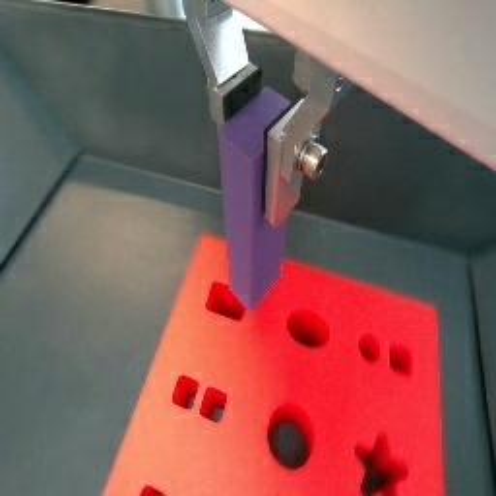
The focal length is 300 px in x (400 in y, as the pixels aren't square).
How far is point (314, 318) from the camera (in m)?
0.276
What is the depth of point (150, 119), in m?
0.388
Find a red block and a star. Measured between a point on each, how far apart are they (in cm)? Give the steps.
Red block: at (330, 386), depth: about 24.4 cm
Star: at (382, 473), depth: about 23.2 cm
Difference across the image: about 6.1 cm
Depth difference = 24.4 - 23.2 = 1.2 cm
Total distance = sqrt(difference across the image^2 + depth difference^2) = sqrt(6.1^2 + 1.2^2) = 6.2 cm
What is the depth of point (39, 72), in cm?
40.0
